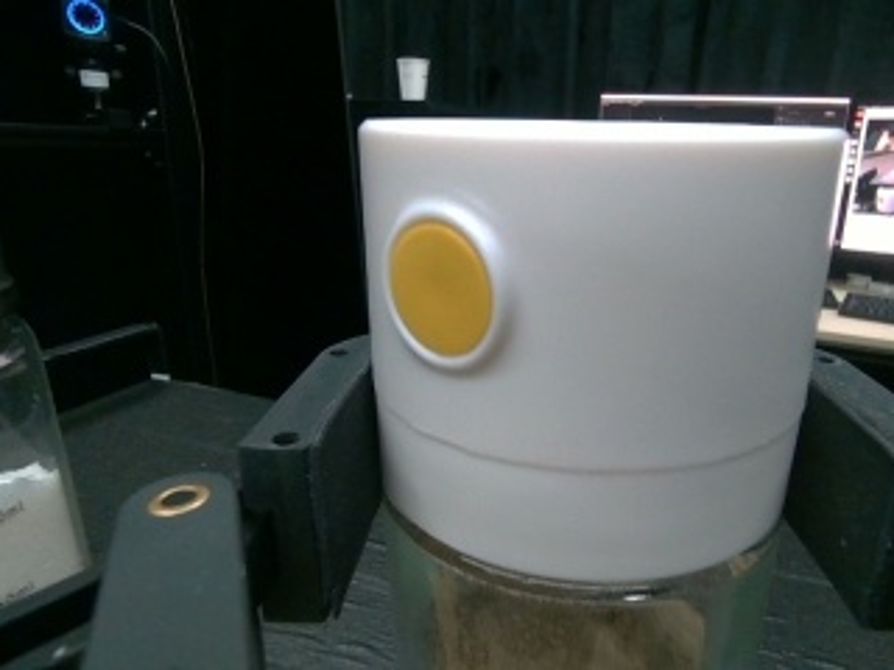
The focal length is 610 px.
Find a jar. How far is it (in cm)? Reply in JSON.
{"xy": [596, 420], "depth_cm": 6.2}
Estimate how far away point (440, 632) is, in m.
0.079
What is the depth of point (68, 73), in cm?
108.1
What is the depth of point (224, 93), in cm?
118.5
